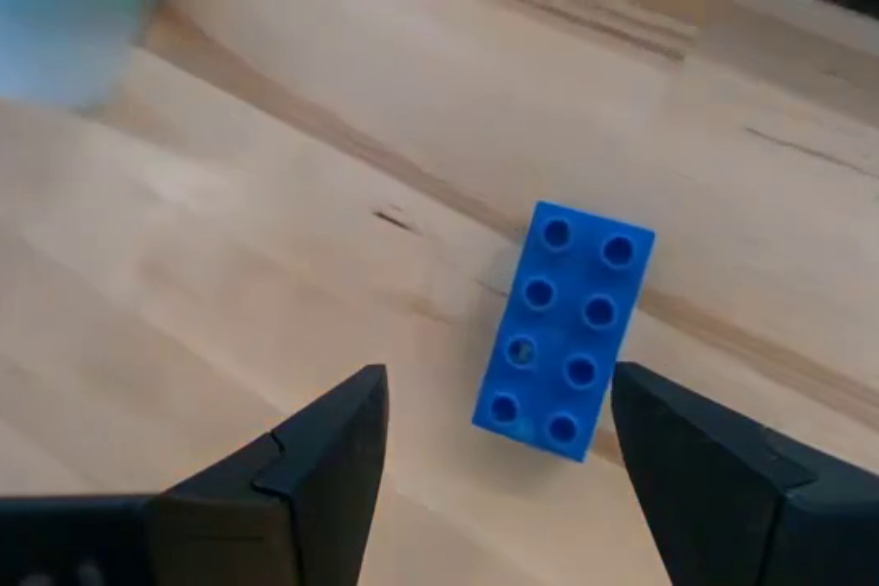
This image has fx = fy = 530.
Which way is the blue block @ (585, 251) from the fingertips, left or right, and how far?
[A] 23 millimeters right
[B] 23 millimeters left
-> [A]
Approach-axis distance from fingertips to the blue block, please.
[A] 70 millimeters
[B] 19 millimeters
[C] 137 millimeters
[D] 36 millimeters
-> [D]
